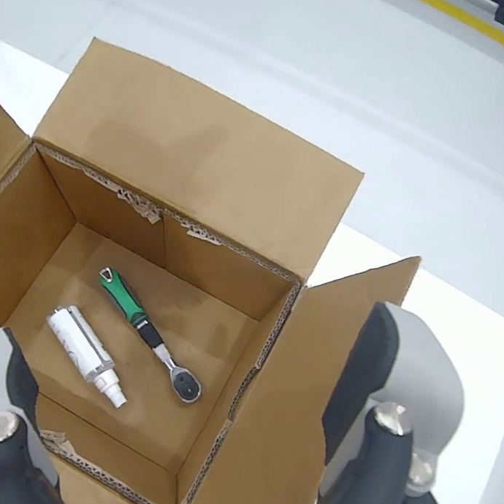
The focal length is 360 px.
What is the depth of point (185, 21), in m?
1.471
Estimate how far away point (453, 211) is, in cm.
131.6
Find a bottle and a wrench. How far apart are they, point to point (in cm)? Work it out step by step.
Bottle: at (83, 352), depth ≈ 42.0 cm
Wrench: at (147, 331), depth ≈ 43.7 cm
Offset in the image plane ≈ 7.4 cm
Depth offset = 43.7 - 42.0 = 1.7 cm
Total distance = √(offset in the image plane² + depth offset²) = √(7.4² + 1.7²) = 7.6 cm
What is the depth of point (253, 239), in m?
0.320
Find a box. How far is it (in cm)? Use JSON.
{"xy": [200, 148], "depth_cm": 33.2}
